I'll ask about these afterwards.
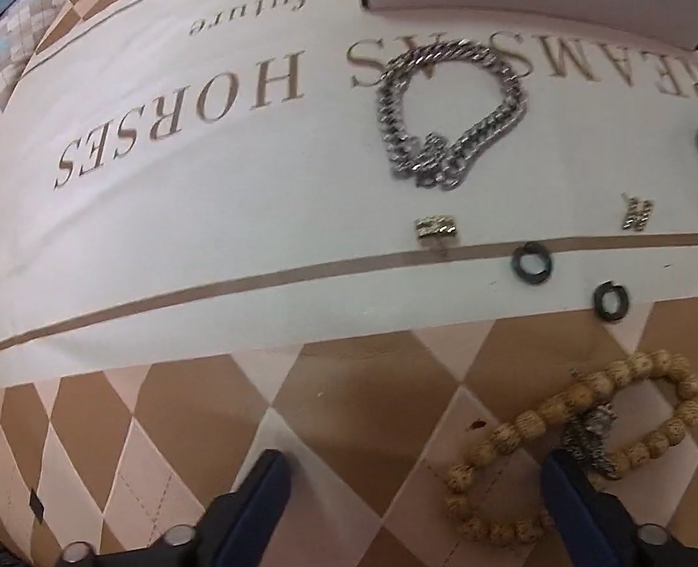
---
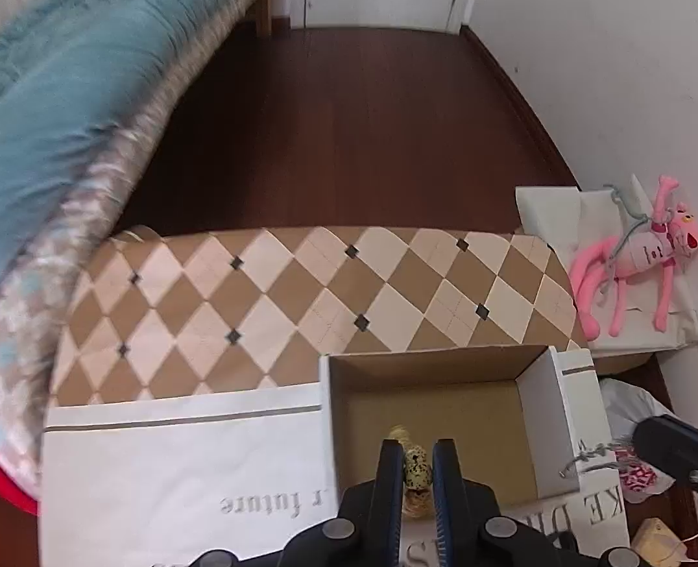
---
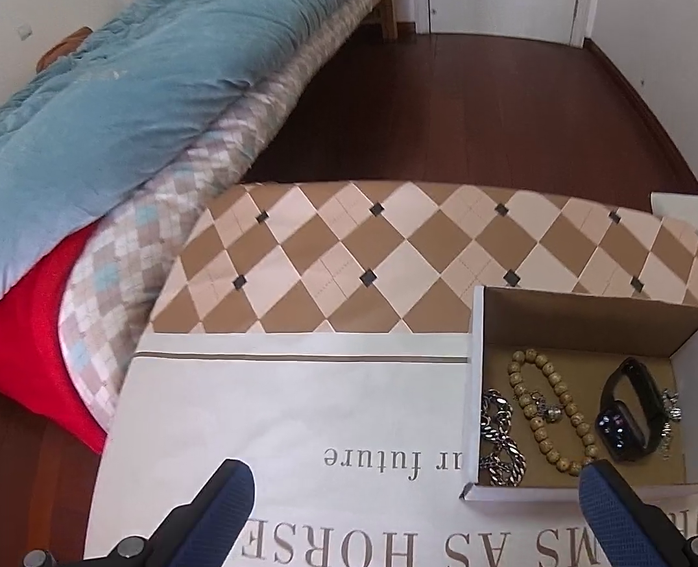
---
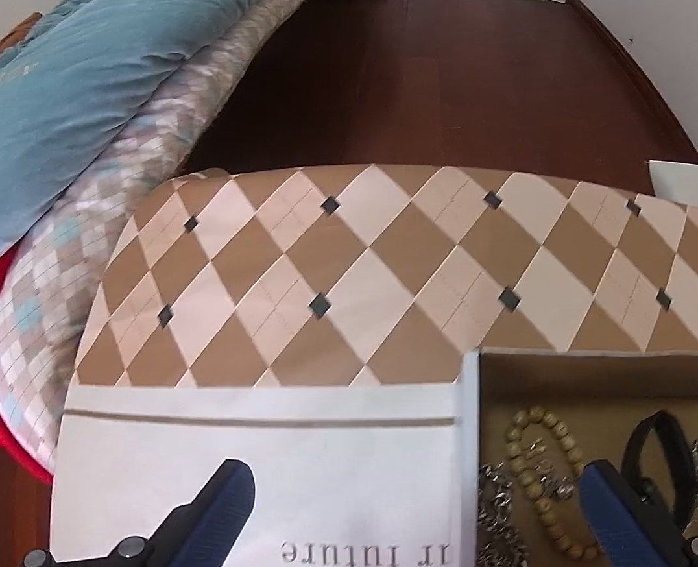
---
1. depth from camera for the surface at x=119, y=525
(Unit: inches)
Close to 7.9 inches.
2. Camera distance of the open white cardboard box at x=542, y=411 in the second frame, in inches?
Close to 11.2 inches.
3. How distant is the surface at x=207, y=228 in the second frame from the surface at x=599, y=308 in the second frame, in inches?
About 38.2 inches apart.
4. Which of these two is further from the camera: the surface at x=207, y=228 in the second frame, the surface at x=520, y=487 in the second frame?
That would be the surface at x=207, y=228 in the second frame.
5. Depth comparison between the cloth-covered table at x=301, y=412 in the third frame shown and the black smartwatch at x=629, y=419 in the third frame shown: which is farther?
It would be the cloth-covered table.
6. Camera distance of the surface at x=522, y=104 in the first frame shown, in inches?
It's 5.1 inches away.
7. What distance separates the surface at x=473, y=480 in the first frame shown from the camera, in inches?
Close to 4.1 inches.
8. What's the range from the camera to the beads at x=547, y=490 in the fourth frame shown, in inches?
Maybe 6.8 inches.
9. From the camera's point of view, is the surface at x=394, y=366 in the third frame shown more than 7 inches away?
Yes.
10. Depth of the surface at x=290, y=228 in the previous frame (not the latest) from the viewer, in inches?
Looks like 15.5 inches.
